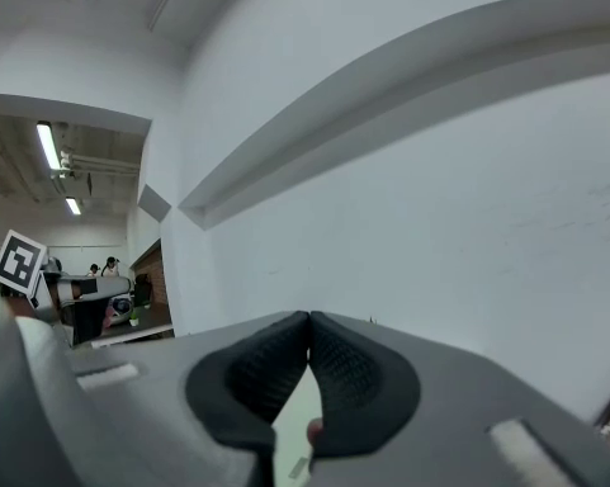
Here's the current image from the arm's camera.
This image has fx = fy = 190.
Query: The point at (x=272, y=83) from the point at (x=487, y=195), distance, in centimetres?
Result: 68.9 cm.
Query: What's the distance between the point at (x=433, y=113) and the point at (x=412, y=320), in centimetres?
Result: 55.5 cm.
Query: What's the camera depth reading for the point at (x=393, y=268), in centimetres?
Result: 48.6 cm.
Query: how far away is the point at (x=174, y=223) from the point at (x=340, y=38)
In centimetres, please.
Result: 120.5 cm.
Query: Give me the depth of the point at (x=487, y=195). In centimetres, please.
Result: 32.9 cm.
